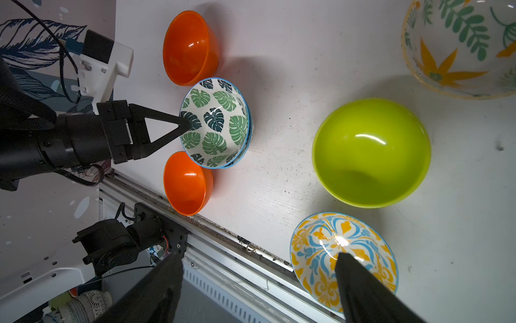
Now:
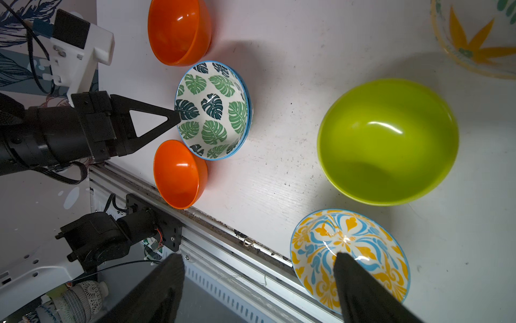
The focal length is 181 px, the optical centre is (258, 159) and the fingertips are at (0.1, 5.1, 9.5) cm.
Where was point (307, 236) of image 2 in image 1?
[306, 239]
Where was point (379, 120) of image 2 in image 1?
[365, 133]
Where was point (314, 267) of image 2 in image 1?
[312, 269]
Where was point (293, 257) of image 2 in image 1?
[293, 259]
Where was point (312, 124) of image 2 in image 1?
[308, 136]
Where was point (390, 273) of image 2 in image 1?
[381, 272]
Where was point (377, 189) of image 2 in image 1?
[366, 193]
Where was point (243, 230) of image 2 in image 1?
[246, 236]
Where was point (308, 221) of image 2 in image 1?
[306, 224]
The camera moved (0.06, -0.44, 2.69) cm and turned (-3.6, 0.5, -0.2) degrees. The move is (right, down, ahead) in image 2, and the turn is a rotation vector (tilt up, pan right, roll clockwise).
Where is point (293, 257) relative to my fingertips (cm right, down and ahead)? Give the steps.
In image 1: (293, 259)
Lens distortion: small, but non-square pixels can throw off triangulation
Depth ≈ 22.9 cm
Right of the camera ≈ 4.5 cm
Down from the camera ≈ 11.6 cm
From the fingertips = (right, down, depth) - fingertips = (4.5, 11.6, 22.9) - (0.1, 5.1, 9.5) = (4.4, 6.5, 13.4) cm
Is that point where the fingertips would close? no
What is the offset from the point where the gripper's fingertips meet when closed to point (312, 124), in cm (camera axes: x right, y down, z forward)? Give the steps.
In image 1: (308, 136)
Lens distortion: small
Without the rotation = (308, 136) rotated by (3.6, -0.5, 0.2) degrees = (307, 125)
Disparity in x = 307 - 312 = -5 px, too small to triangulate
Depth ≈ 24.8 cm
Right of the camera ≈ 7.4 cm
Down from the camera ≈ -4.6 cm
From the fingertips = (right, down, depth) - fingertips = (7.4, -4.6, 24.8) - (0.1, 5.1, 9.5) = (7.3, -9.7, 15.3) cm
Is that point where the fingertips would close? no
